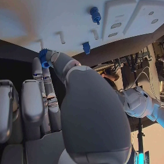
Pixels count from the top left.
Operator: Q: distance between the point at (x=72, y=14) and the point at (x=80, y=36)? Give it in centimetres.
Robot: approximately 7.1 cm
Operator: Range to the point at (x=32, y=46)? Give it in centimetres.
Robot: approximately 13.7 cm
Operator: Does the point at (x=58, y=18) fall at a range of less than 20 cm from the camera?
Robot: yes
